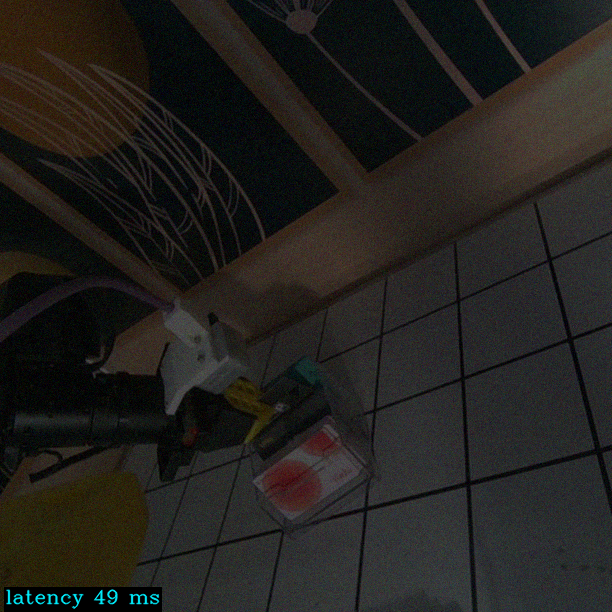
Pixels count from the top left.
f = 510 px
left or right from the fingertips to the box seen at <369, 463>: left
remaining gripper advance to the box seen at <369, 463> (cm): 27.3
